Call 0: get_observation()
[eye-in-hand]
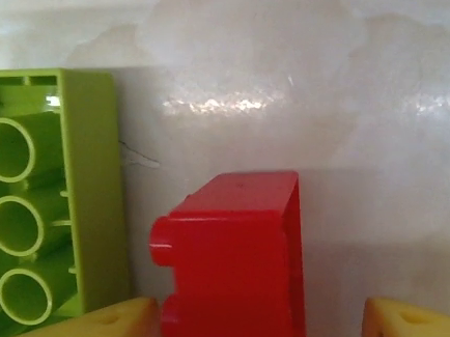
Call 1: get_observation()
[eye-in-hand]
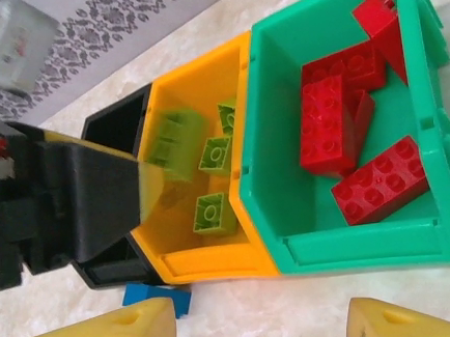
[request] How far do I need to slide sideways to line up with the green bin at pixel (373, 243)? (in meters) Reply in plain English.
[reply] 0.06 metres right to line up with the green bin at pixel (373, 243).
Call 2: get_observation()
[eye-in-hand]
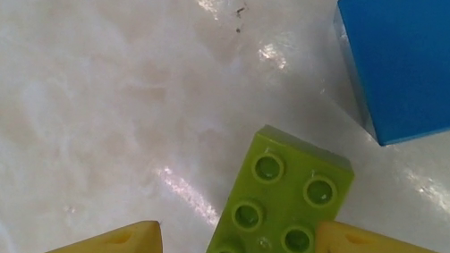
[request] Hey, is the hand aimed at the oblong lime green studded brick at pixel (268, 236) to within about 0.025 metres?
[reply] Yep.
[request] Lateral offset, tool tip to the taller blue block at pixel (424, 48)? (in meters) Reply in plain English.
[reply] 0.04 metres right.
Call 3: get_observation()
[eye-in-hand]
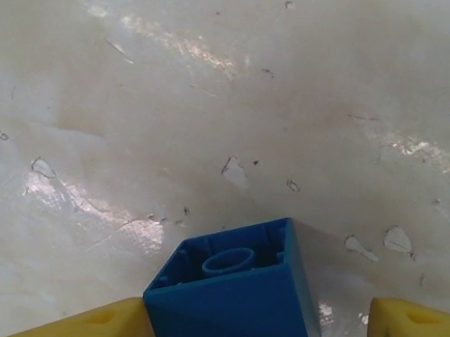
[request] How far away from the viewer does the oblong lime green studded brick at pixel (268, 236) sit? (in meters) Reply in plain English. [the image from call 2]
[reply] It's 0.11 metres away.
